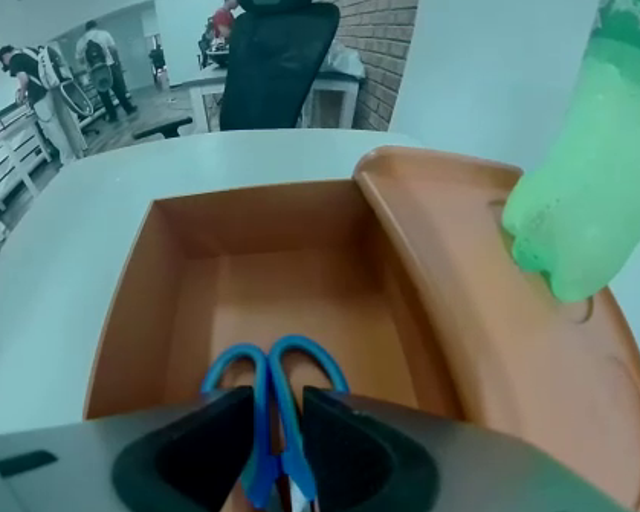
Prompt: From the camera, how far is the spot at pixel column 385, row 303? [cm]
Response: 14.0

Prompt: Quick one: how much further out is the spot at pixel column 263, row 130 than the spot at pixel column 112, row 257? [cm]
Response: 18.1

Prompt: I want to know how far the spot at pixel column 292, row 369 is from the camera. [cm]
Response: 10.8

